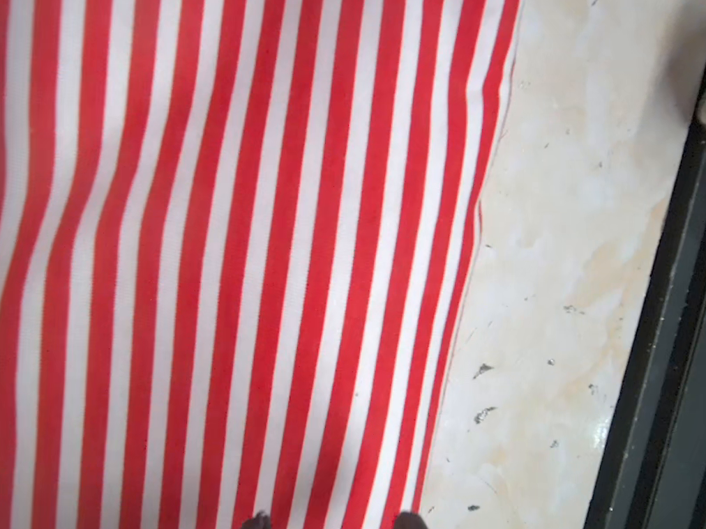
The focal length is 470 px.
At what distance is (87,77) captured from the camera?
103 millimetres

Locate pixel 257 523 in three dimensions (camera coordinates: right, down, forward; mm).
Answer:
(-18, 45, 85)

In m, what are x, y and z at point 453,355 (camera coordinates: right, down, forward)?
(0.032, 0.028, 0.152)

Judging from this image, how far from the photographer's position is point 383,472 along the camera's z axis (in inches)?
5.59

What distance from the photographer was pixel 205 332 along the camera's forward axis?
11.8 centimetres

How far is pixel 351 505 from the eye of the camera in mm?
140

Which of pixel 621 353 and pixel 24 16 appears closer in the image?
pixel 24 16

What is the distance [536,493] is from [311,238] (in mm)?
120

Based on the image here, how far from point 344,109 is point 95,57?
0.193ft

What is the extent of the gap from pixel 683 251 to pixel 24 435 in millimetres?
212

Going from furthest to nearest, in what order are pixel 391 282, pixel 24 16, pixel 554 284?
pixel 554 284 → pixel 391 282 → pixel 24 16

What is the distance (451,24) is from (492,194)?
4.8 cm

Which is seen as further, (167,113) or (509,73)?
(509,73)

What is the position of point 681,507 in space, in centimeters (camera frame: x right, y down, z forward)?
(12.5, 8.7, 18.4)

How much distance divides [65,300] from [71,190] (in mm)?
24

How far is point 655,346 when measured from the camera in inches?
6.86

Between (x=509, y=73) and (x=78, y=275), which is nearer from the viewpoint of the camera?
(x=78, y=275)

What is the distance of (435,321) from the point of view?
14.4cm

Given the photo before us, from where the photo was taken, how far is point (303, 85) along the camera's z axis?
0.118 m

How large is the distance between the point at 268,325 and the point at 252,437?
0.031 m

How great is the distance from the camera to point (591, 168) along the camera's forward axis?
0.528 feet

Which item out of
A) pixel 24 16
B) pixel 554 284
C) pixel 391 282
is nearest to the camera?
pixel 24 16

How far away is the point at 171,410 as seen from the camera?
0.119 m
